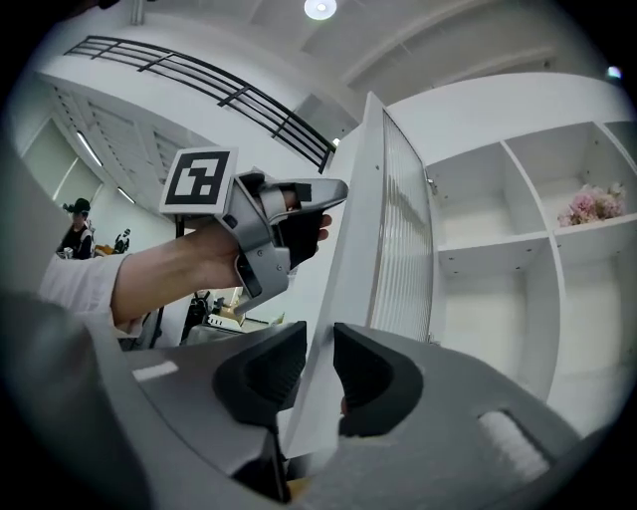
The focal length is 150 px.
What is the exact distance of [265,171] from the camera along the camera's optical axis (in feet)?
4.090

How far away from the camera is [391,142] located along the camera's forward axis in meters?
0.239

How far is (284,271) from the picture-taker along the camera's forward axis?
0.137 meters

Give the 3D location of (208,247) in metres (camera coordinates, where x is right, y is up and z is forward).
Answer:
(-0.099, 0.004, 0.117)

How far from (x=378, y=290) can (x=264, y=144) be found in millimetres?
1671

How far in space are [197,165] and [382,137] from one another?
0.893 ft

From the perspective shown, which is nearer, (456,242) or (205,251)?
(205,251)

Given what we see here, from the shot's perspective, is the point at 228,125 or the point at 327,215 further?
the point at 228,125

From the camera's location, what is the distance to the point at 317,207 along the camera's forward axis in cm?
14.5

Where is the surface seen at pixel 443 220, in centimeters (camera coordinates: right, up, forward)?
(49.8, 12.6, 49.6)

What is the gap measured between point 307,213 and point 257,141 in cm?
158.7

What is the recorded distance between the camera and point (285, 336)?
82 millimetres

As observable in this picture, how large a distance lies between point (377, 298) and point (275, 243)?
4.76 inches

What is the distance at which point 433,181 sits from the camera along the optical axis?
368mm

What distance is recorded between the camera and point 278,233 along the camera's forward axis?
0.155m

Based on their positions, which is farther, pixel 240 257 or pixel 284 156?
pixel 284 156

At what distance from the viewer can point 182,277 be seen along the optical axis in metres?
0.112

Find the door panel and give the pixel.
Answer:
[363, 230]
